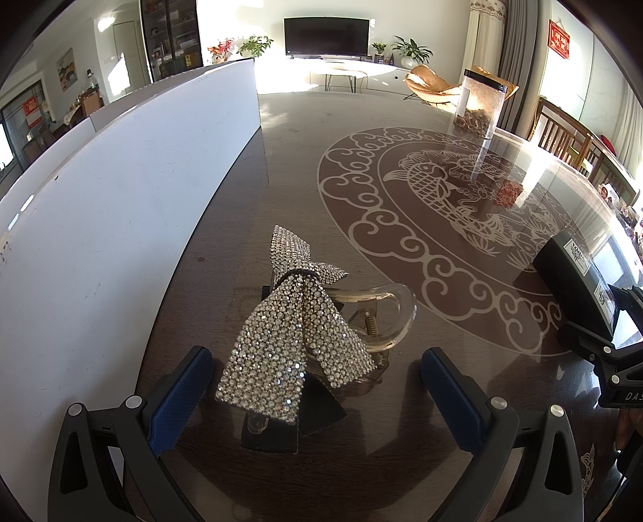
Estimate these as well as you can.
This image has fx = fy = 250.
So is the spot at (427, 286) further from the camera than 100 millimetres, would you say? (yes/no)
Yes.
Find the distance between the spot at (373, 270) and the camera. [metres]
Approx. 0.149 metres.
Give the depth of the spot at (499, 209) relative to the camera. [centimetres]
Approx. 19.3 centimetres.
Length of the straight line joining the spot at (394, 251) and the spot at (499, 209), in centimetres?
Approx. 14.7 centimetres.
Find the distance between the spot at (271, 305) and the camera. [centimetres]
Approx. 7.2 centimetres.
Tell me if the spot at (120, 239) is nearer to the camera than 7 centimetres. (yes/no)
No.
